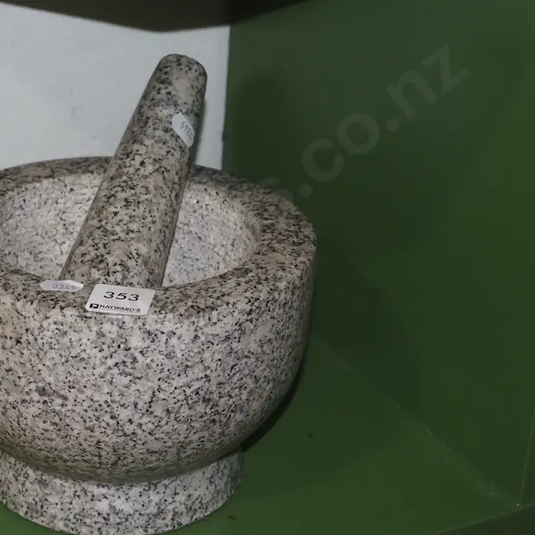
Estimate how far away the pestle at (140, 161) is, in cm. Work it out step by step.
Edges: (192, 58), (92, 287)
Physical size: about 15.1 cm
Size in the image = sqrt((192 - 92)^2 + (287 - 58)^2) = 250 px
Focal length: about 1330 px
Depth = focal length * physical size / size in the image = 1330 * 15.1 / 250 = 80.3 cm
